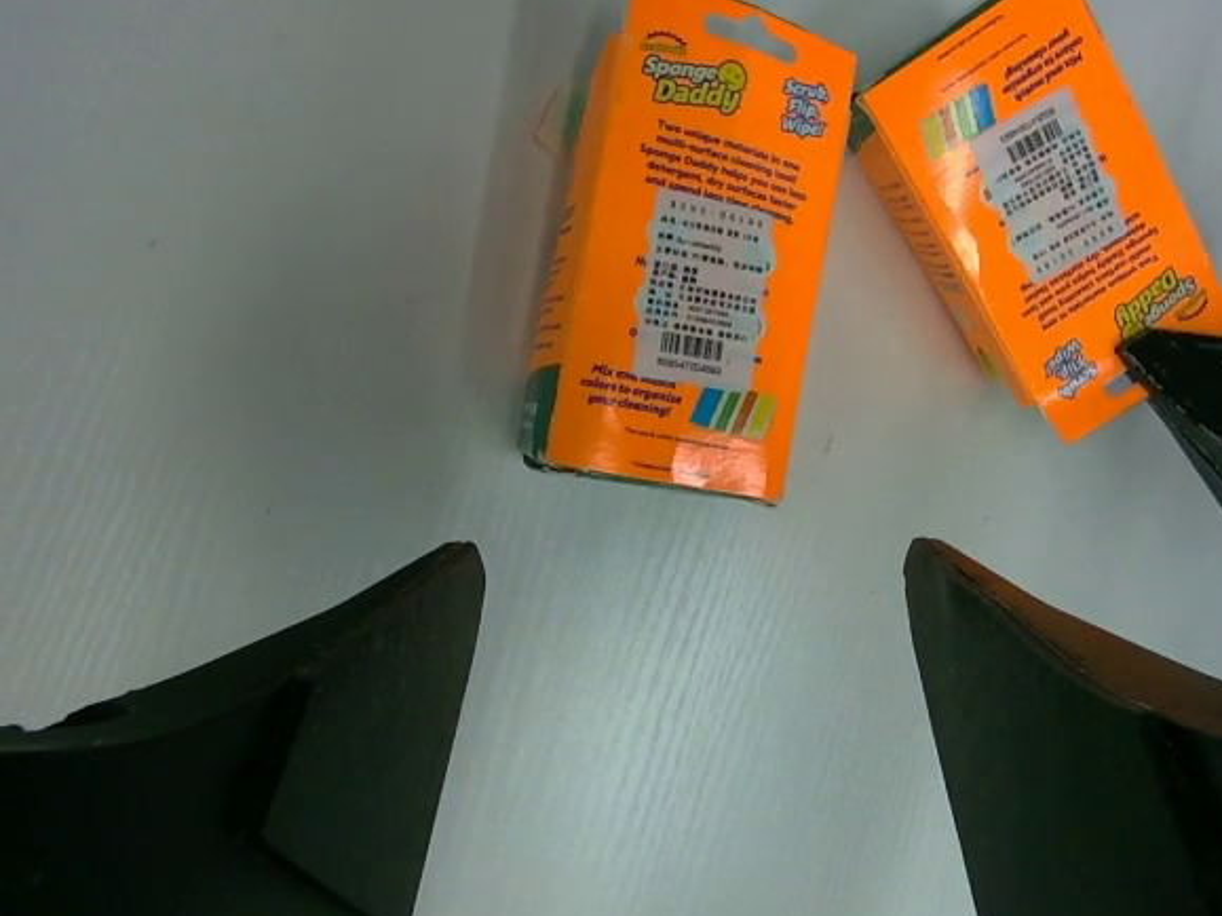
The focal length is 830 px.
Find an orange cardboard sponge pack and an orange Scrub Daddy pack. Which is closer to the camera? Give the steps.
Orange cardboard sponge pack: at (672, 334), depth ≈ 22.2 cm
Orange Scrub Daddy pack: at (1005, 148), depth ≈ 25.5 cm
Depths: 22.2 < 25.5
Answer: orange cardboard sponge pack
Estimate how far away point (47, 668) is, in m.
0.215
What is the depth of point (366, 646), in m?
0.099
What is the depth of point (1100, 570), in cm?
33.9
